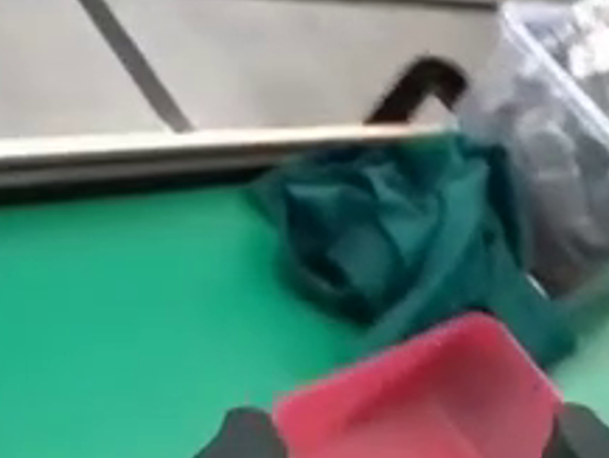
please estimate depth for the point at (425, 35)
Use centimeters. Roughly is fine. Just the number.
323
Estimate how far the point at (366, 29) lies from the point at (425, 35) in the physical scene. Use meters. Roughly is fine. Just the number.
0.31
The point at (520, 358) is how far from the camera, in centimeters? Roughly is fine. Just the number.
49
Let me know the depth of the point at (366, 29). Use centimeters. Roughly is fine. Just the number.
302
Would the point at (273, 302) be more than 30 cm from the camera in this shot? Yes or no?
Yes.
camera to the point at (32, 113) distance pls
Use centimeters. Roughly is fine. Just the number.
188
